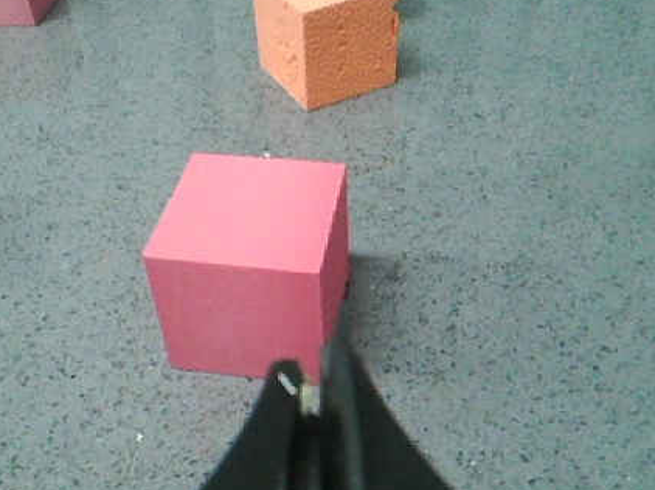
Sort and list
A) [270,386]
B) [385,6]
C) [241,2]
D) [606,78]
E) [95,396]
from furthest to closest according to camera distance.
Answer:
1. [241,2]
2. [606,78]
3. [385,6]
4. [95,396]
5. [270,386]

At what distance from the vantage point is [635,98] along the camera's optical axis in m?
0.428

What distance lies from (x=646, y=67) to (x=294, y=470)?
431 mm

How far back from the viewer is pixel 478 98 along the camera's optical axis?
0.435 m

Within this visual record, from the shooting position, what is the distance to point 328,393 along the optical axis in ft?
0.329

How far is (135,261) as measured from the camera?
13.52 inches

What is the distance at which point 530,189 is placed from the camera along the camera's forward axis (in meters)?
0.372

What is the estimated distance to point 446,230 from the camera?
35.2 centimetres

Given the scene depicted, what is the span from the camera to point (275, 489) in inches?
3.13

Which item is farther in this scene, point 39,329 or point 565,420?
point 39,329

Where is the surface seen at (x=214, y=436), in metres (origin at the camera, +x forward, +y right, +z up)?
(0.275, -0.040, -0.068)

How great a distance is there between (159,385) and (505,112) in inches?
9.59

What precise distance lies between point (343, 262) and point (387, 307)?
29 millimetres

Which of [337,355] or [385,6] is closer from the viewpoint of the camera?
[337,355]

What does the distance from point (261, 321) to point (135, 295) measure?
0.083m

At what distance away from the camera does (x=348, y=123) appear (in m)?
0.421

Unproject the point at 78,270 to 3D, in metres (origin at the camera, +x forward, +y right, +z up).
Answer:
(0.340, -0.112, -0.011)

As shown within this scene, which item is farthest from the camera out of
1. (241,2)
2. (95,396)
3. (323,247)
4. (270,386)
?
(241,2)

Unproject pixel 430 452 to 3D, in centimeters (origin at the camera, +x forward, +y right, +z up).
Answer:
(26.8, 3.5, -7.1)

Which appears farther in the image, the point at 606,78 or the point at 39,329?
the point at 606,78

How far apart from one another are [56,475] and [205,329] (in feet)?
0.229

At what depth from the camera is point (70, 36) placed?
508 mm

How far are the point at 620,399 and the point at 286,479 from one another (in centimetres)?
23.0
